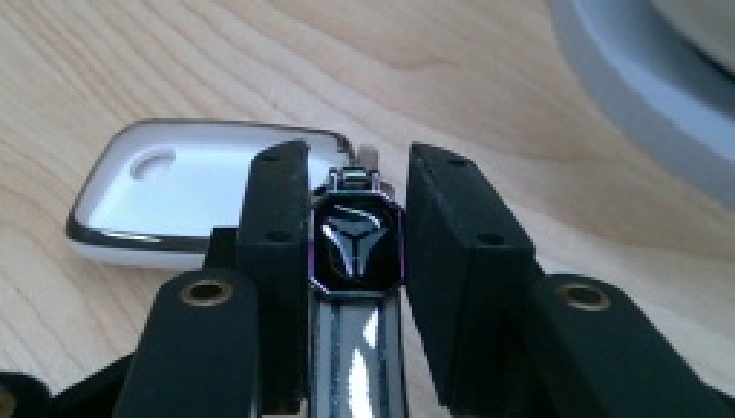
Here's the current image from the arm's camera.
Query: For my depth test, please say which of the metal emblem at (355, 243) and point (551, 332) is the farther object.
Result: The metal emblem at (355, 243).
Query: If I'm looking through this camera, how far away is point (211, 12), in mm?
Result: 203 mm or so.
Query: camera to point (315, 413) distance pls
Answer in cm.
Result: Estimated at 8.2 cm.
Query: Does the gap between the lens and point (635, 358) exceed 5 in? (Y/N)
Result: N.
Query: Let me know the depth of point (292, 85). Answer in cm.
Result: 18.8 cm, roughly.
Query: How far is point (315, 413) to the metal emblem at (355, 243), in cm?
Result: Straight line: 2.8 cm.
